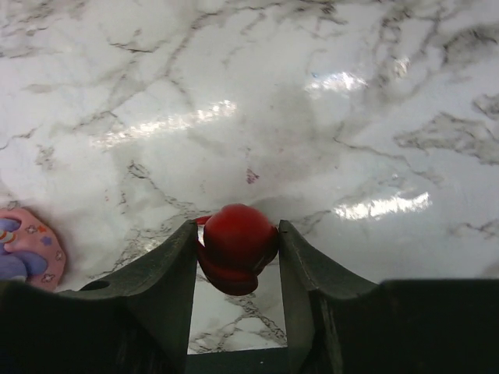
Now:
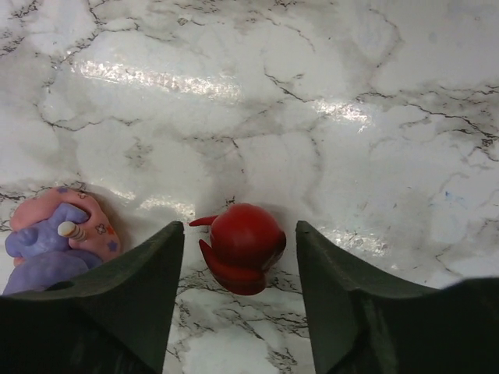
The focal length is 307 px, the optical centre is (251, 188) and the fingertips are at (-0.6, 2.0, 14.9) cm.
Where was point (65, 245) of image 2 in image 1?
[3, 251]
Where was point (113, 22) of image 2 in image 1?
out of view
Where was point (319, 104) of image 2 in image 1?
[165, 49]
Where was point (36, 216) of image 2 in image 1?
out of view
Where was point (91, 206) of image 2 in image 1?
[20, 215]
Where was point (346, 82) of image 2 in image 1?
[177, 17]
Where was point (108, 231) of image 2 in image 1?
[40, 229]
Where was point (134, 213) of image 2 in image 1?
[64, 209]
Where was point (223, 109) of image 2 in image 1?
[92, 90]
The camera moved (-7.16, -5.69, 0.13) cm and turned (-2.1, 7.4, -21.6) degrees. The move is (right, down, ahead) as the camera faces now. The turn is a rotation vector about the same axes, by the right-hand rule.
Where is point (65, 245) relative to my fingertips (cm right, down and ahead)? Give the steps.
In image 1: (3, 251)
Lens distortion: small
With the camera's turn undone = (3, 251) rotated by (2.1, -7.4, 21.6) degrees = (-74, 131)
Disparity in x = -74 - 65 = -139 px
Pixels from centre = -74 - 251 = -325 px
Depth = (focal length · move right - pixels from centre · move ahead) / disparity = (307 · (-7.16) - (-325) · 0.13) / (-139) = (-2198.12 - (-42.25)) / (-139) = -2155.87 / (-139) = 15.5 cm
Right of the camera = (x - centre x) · depth / focal length = (65 - 251) · 15.5 / 307 = -9.4 cm
Down from the camera = (y - centre y) · depth / focal length = (245 - 188) · 15.5 / 307 = 2.9 cm
Offset = (right, down, depth) - fingertips = (-9.4, 2.9, 15.5) - (-0.6, 2.0, 14.9) = (-8.8, 0.9, 0.6) cm
Would the fingertips close on that exact spot? no
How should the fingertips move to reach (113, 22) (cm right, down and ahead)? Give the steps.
In image 1: out of view, so can't triangulate
Depth ≈ 15.9 cm
Right of the camera ≈ -7.3 cm
Down from the camera ≈ -8.7 cm
Offset = (right, down, depth) - fingertips = (-7.3, -8.7, 15.9) - (-0.6, 2.0, 14.9) = (-6.7, -10.7, 1.0) cm
Would the fingertips close on that exact spot? no
